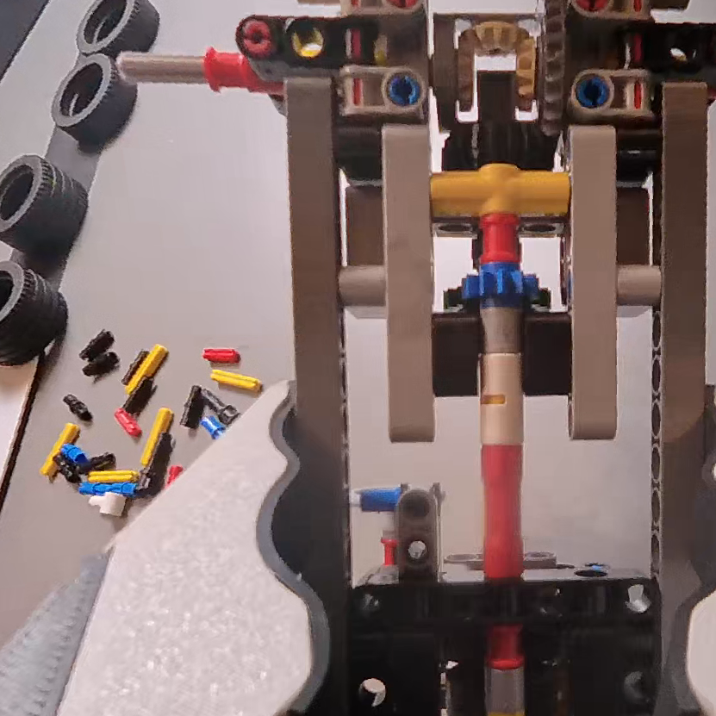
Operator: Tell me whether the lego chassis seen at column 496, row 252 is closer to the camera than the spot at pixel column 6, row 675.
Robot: no
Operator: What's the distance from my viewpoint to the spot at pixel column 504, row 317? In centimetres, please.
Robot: 11.9 cm
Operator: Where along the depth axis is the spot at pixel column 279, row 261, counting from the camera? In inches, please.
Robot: 11.4 in
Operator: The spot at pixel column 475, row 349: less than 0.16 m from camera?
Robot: yes
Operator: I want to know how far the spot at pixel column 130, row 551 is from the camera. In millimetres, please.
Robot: 95 mm
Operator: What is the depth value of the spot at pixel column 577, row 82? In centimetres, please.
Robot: 11.8 cm
